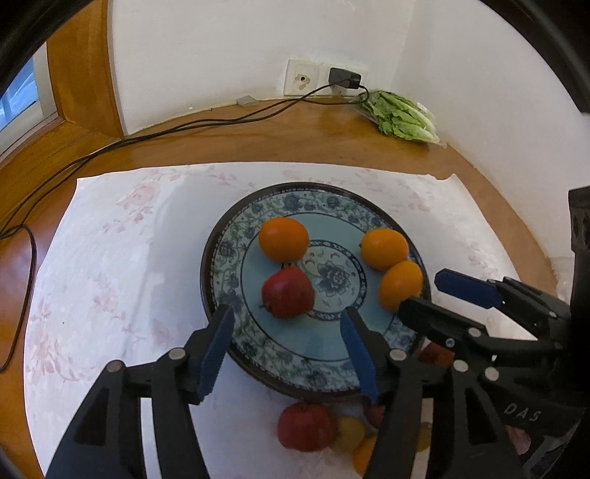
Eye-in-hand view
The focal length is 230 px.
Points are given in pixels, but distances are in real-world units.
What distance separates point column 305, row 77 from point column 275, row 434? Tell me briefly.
Roughly 57.7 cm.

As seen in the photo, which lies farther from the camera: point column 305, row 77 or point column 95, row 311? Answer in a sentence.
The farther one is point column 305, row 77.

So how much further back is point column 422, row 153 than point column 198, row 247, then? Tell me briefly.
About 20.8 cm further away.

